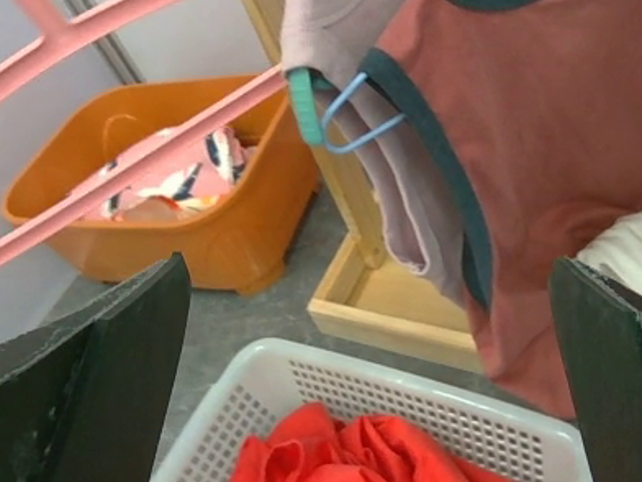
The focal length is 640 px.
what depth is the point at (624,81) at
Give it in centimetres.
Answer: The depth is 47.6 cm.
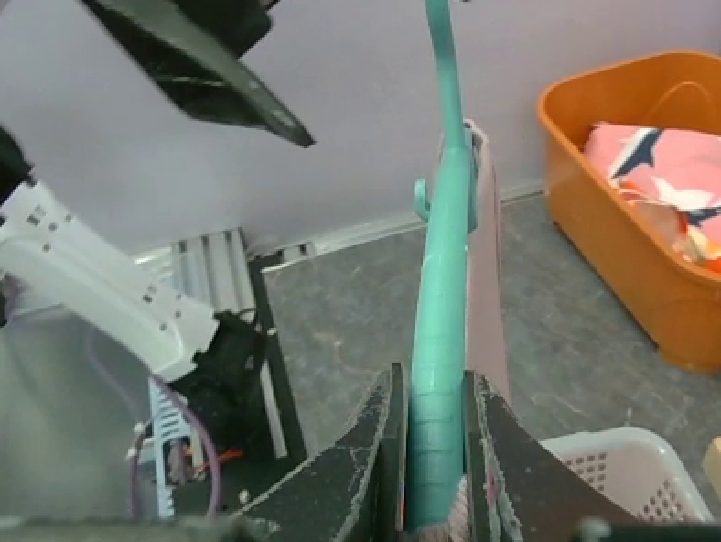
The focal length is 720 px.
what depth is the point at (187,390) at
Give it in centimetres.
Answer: The depth is 65.1 cm.
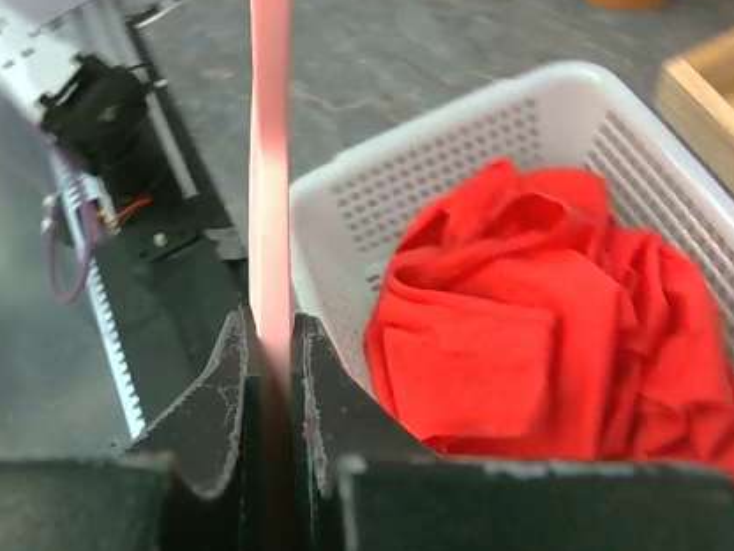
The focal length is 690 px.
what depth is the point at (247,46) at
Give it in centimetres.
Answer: The depth is 73.0 cm.
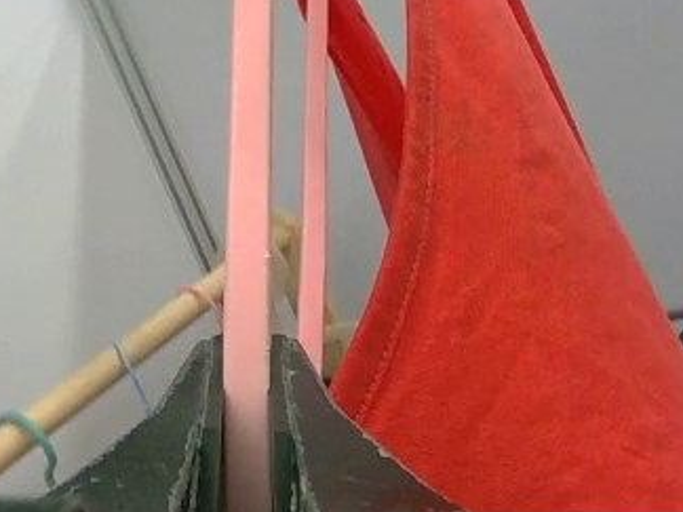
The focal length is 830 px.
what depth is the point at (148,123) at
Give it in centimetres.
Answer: The depth is 108.2 cm.
